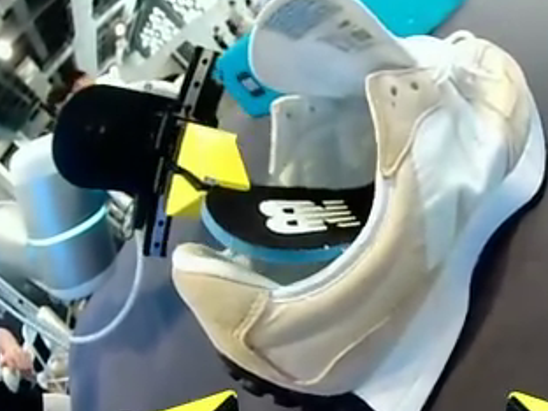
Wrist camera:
Estimate the camera's range to the spot at pixel (x=473, y=65). Measure in mm. Answer in a sentence.
The camera is separated from the spot at pixel (x=473, y=65) by 192 mm.
Am I right that the spot at pixel (x=508, y=20) is closer to the camera than the insole at (x=299, y=218), or not? True or false?
false
Compare the depth of the spot at pixel (x=213, y=65) and the spot at pixel (x=387, y=399). Which is farther? Answer in a sentence.
Of the pair the spot at pixel (x=213, y=65) and the spot at pixel (x=387, y=399), the one farther out is the spot at pixel (x=213, y=65).
Guess how far the spot at pixel (x=93, y=222) is from the lens. Measure in mm. Answer in a sentence.
In this image, the depth of the spot at pixel (x=93, y=222) is roughly 361 mm.
Compared with the spot at pixel (x=476, y=14), is the spot at pixel (x=106, y=16) farther from the camera? True or false?
true
